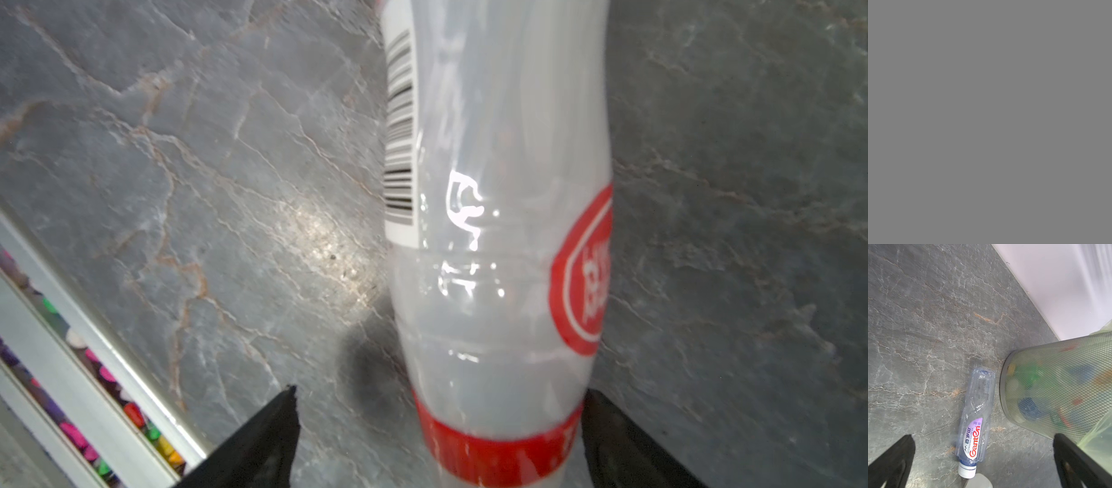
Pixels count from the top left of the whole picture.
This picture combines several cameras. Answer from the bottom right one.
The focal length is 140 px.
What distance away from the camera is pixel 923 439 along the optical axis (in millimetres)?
229

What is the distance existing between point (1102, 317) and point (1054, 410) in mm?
500

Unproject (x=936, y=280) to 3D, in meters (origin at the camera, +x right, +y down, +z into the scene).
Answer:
(-0.099, -0.147, 0.250)

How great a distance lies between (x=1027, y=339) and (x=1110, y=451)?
34.1cm

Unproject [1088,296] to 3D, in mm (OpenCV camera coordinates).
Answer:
(335, -221, 498)

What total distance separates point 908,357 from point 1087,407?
0.961ft

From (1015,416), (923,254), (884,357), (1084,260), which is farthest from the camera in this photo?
(1084,260)

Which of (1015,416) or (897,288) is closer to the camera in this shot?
(897,288)

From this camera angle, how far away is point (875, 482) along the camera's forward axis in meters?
0.061

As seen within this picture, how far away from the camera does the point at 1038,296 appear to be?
0.523 meters

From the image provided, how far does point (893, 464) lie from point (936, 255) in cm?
30.3

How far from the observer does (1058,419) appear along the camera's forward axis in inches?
10.79

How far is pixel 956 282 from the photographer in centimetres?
28.0

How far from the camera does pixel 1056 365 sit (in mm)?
293

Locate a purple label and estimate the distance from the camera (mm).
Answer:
[976,424], 248 mm

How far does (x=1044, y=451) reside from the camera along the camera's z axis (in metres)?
0.544

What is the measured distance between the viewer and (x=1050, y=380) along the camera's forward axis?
29.2cm

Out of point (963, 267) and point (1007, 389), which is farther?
point (1007, 389)
